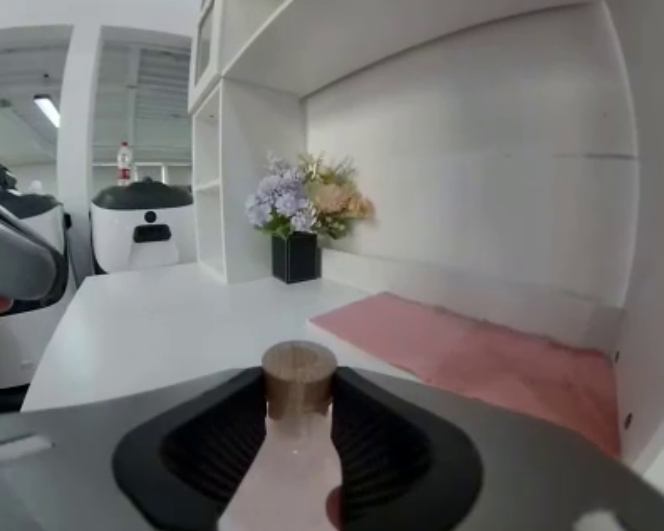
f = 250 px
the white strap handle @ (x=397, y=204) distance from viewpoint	No white strap handle visible.
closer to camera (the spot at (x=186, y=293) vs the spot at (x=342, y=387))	The spot at (x=342, y=387).
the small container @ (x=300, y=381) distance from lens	9 cm.
